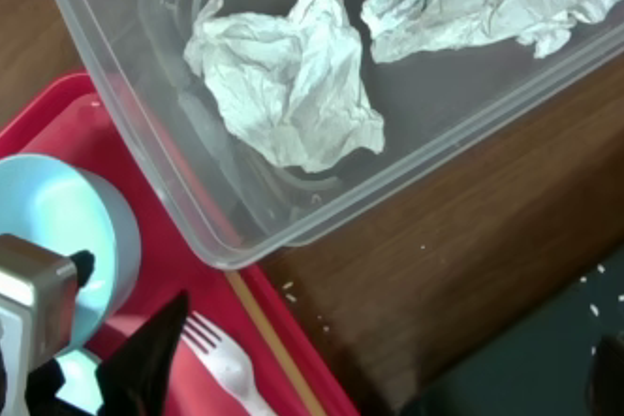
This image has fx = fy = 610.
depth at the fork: 0.357 metres
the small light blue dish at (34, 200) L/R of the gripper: Left
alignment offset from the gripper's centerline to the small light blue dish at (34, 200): Left: 0.170 metres and down: 0.130 metres
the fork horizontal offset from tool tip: Left: 0.046 metres
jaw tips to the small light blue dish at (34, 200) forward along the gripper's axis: 0.266 metres
